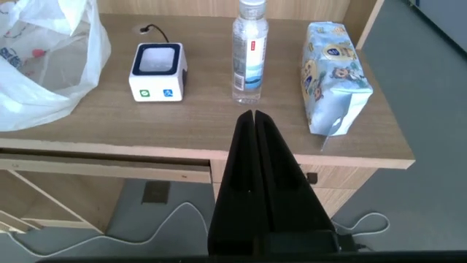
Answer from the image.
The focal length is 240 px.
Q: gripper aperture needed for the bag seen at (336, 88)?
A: approximately 0.113 meters
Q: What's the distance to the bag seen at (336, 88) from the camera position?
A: approximately 0.372 meters
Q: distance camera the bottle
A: approximately 0.360 meters
